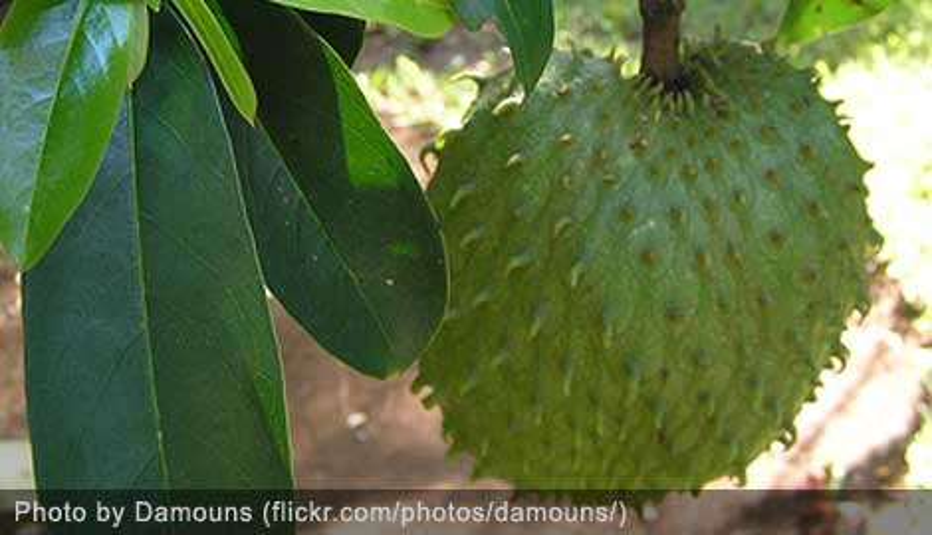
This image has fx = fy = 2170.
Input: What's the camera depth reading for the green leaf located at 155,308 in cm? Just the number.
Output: 60.2
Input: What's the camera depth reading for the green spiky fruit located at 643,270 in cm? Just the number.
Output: 74.5
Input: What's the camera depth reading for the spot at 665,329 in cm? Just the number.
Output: 74.8
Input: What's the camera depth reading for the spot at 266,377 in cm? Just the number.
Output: 61.0
